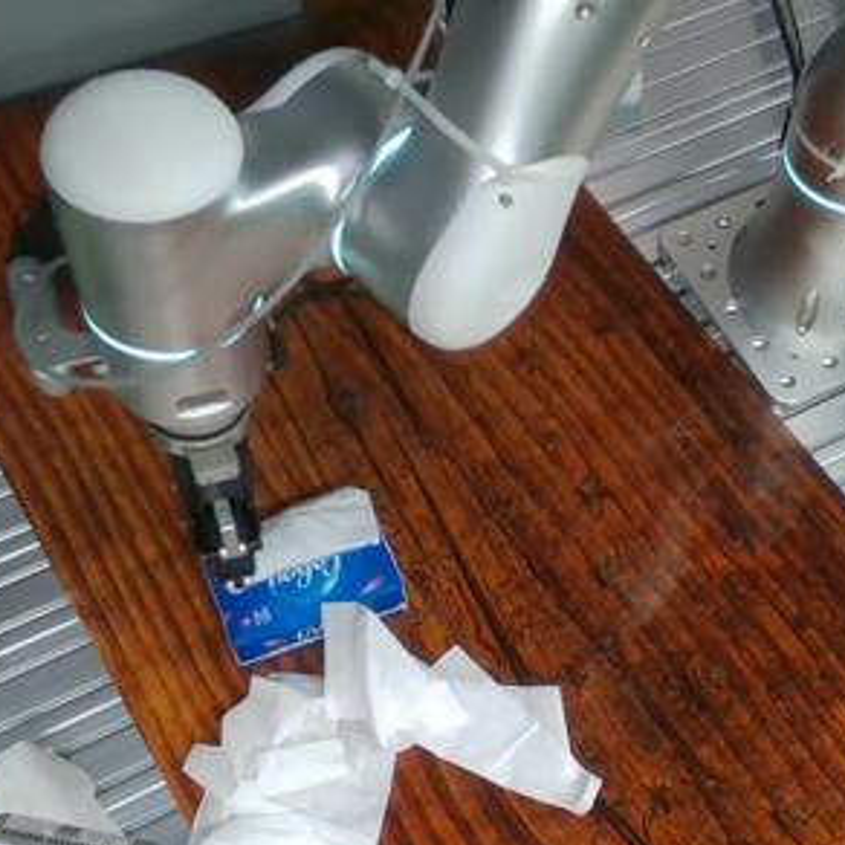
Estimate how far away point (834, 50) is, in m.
0.995
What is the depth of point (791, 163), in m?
1.093
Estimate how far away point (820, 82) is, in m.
1.014
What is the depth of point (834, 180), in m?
1.058
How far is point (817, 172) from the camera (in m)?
1.064
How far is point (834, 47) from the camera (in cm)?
99.7
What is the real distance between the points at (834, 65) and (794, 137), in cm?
9.0
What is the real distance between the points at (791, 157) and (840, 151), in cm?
6.5
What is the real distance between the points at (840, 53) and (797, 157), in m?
0.108
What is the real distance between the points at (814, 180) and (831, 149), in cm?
4.1
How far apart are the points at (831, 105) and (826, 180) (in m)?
0.070
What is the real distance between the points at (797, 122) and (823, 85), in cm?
5.6
